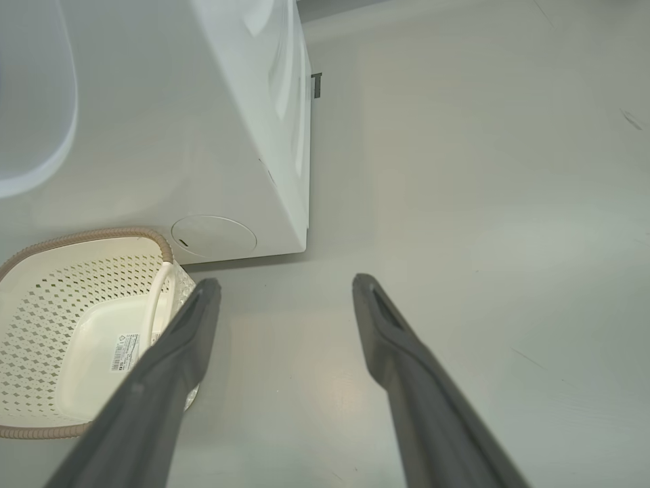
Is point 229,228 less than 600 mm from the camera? yes
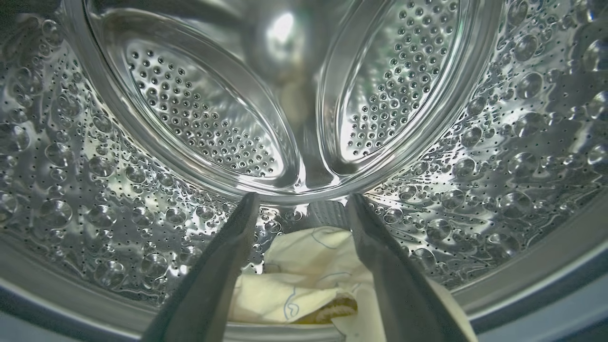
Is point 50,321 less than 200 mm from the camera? yes
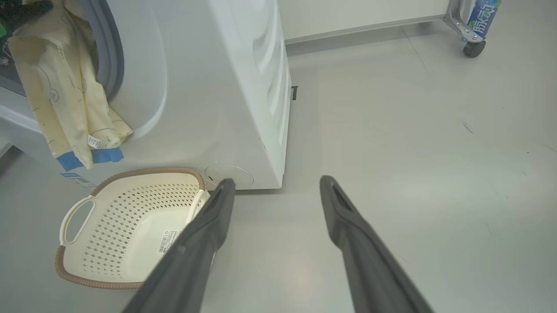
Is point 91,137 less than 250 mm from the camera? no
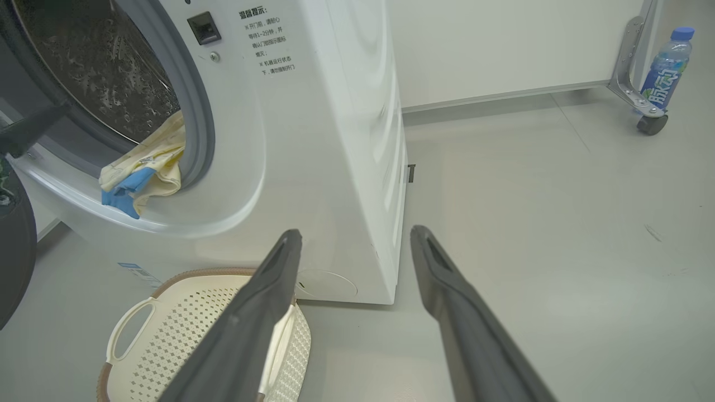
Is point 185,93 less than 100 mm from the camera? no
